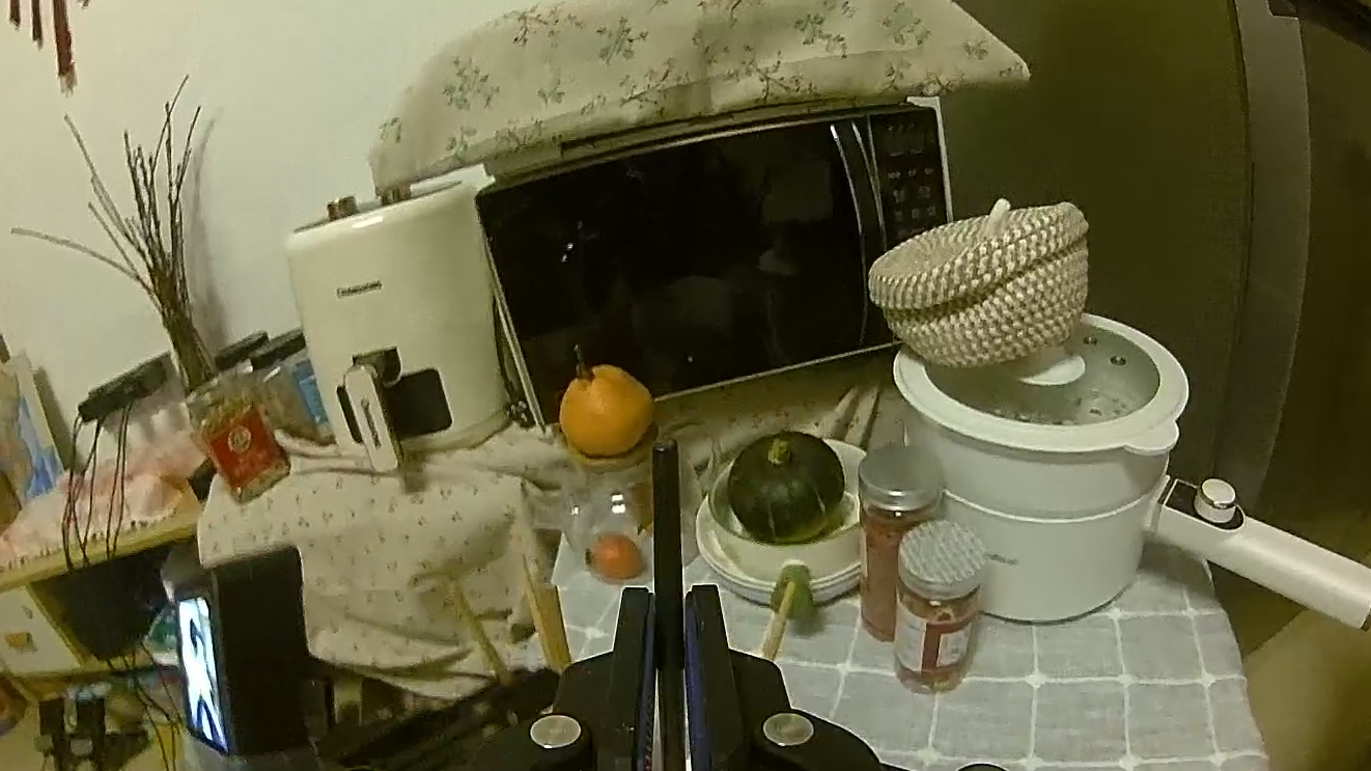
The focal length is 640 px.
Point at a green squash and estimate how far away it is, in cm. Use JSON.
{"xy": [786, 484], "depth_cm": 50.6}
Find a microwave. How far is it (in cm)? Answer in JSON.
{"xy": [700, 258], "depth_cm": 56.5}
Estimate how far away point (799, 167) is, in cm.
53.4
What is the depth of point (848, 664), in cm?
45.2
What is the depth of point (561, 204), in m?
0.528
